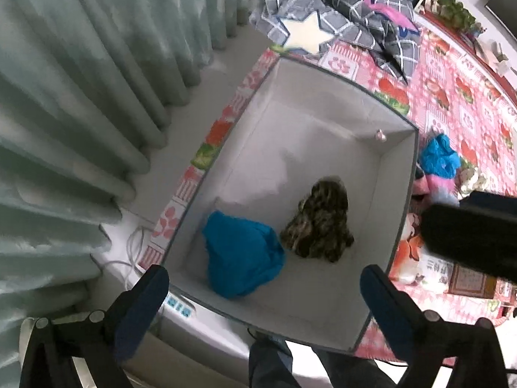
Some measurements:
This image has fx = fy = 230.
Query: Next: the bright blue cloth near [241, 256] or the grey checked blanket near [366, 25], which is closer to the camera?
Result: The bright blue cloth is the nearer one.
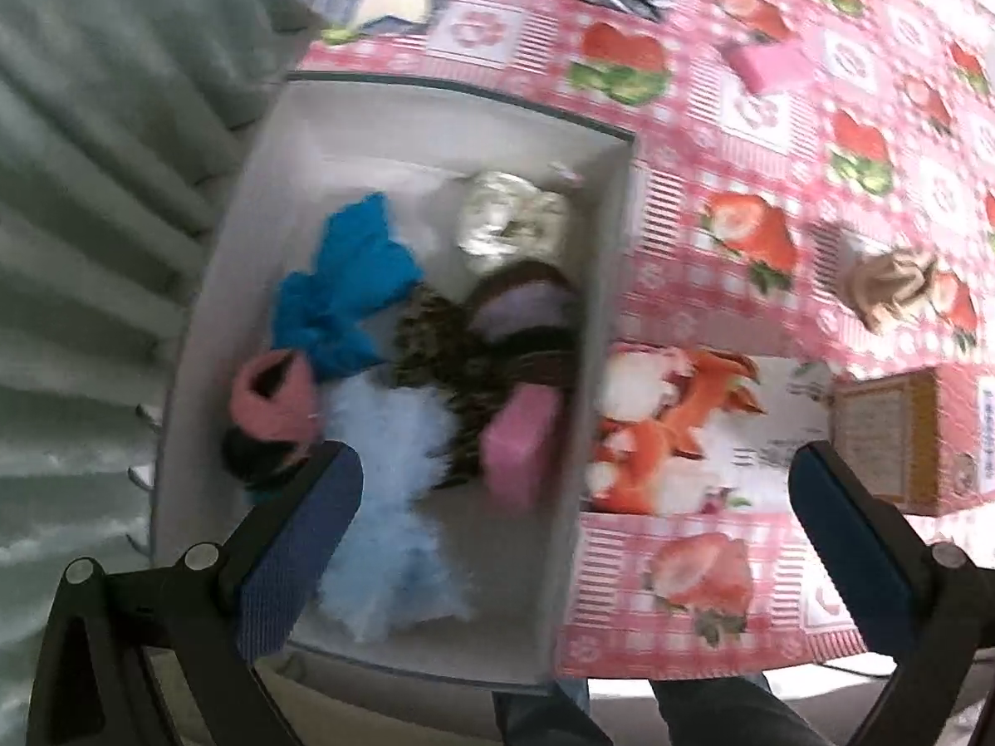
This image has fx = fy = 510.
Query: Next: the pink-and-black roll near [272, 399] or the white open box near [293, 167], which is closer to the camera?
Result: The pink-and-black roll is the nearer one.
